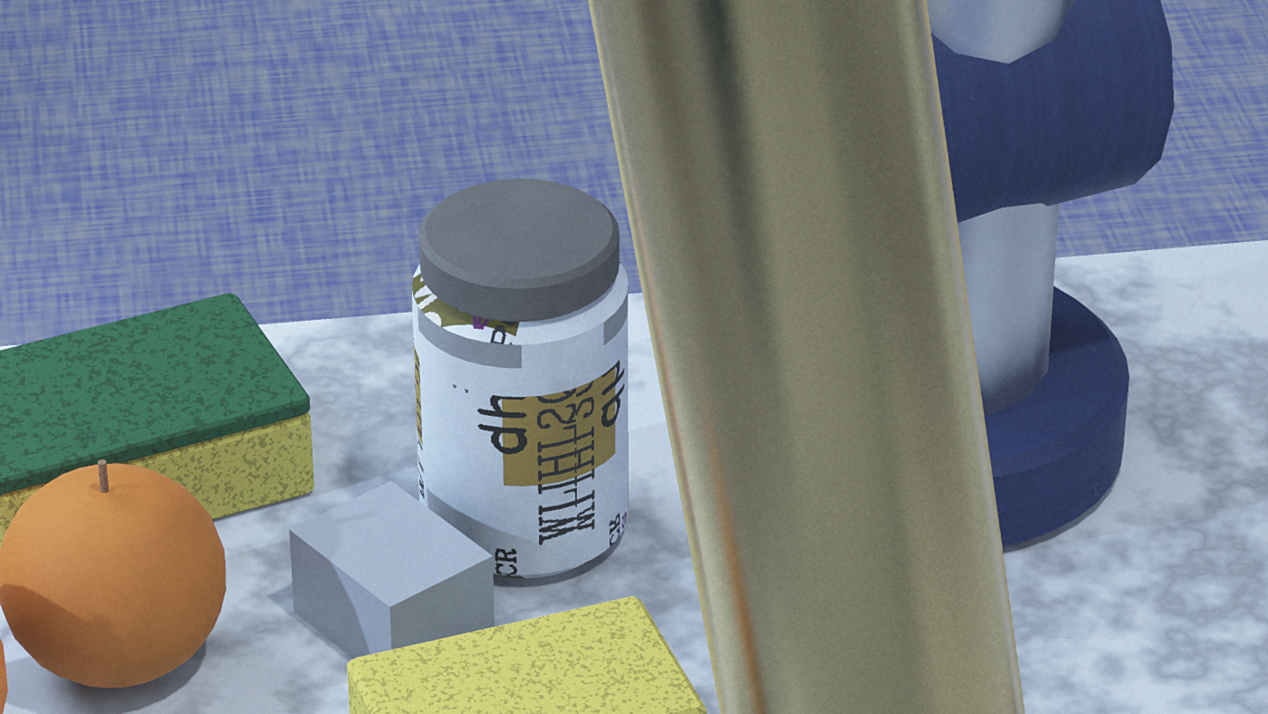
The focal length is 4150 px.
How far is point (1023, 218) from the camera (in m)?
1.254
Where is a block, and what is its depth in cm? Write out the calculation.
Location: (389, 574)
Edge pixels: (293, 587), (478, 545)
Span in the image = √((478 − 293)² + (587 − 545)²) = 190 px
True span ≈ 6.0 cm
Distance = focal length × true span / span in the image = 4150 × 6.0 / 190 = 131.1 cm
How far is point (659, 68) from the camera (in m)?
0.735
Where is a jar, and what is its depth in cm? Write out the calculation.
Location: (523, 373)
Edge pixels: (520, 178), (520, 577)
Span in the image = 577 − 178 = 399 px
True span ≈ 12.2 cm
Distance = focal length × true span / span in the image = 4150 × 12.2 / 399 = 126.9 cm
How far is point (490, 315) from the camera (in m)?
1.220
